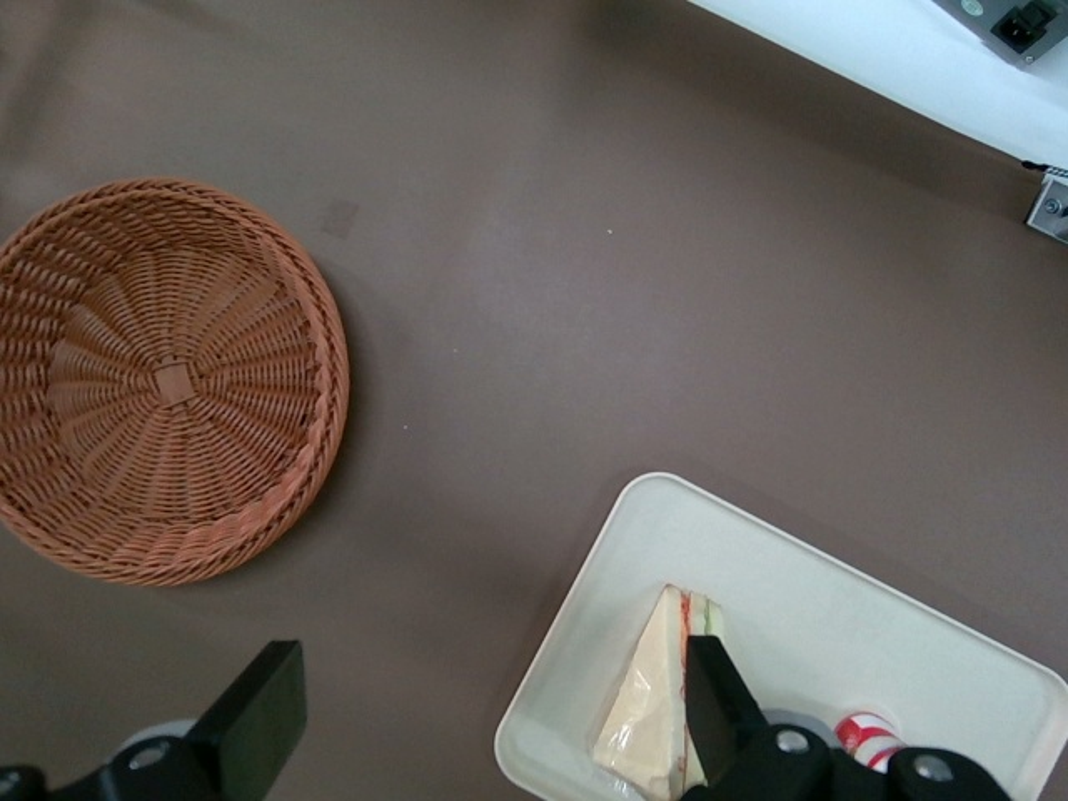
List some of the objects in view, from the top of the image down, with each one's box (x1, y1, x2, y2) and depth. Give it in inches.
1. round wicker basket: [0, 179, 349, 586], 19.8 in
2. white plastic tray: [496, 474, 1068, 801], 19.5 in

